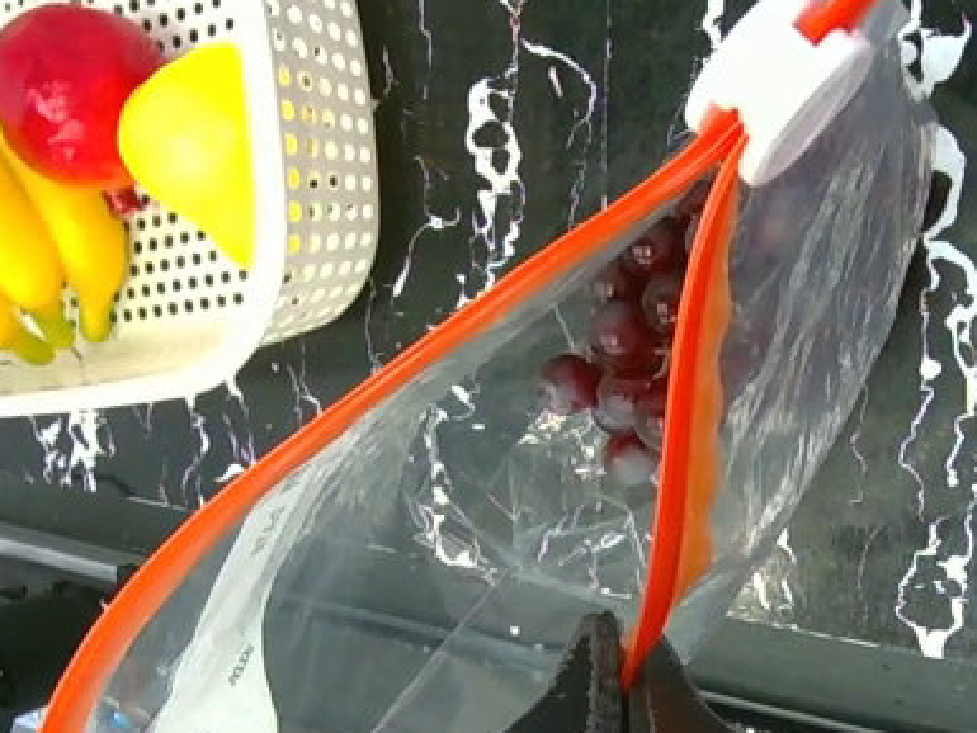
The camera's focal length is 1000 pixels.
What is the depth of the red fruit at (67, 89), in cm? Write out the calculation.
True span ≈ 6.9 cm
Endpoints: (48, 172), (86, 9)
Apparent span = √((86 - 48)² + (172 - 9)²) = 167 px
Distance from the camera = focal length · true span / apparent span = 1000 · 6.9 / 167 = 41.3 cm
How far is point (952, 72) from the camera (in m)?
0.309
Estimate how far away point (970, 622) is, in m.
0.345
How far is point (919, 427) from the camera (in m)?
0.338
